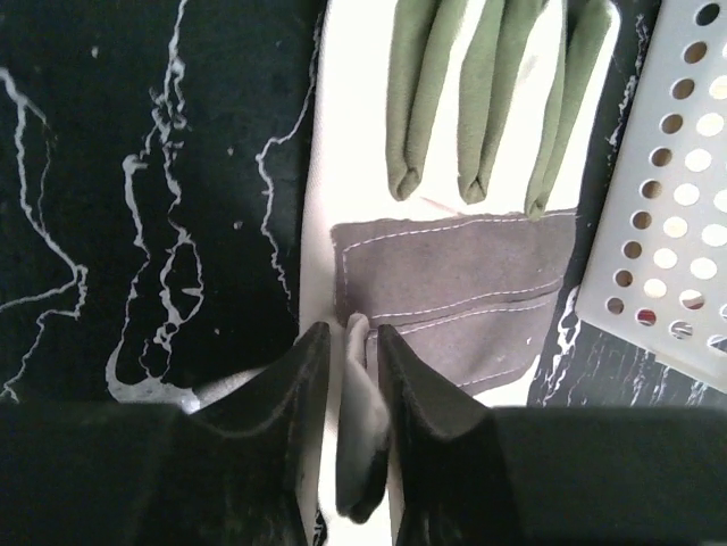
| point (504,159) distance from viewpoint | 16.9 cm. |
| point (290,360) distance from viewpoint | 11.0 cm. |
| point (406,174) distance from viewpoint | 14.6 cm. |
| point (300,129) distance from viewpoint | 12.7 cm. |
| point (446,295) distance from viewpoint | 17.3 cm. |
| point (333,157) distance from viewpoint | 13.2 cm. |
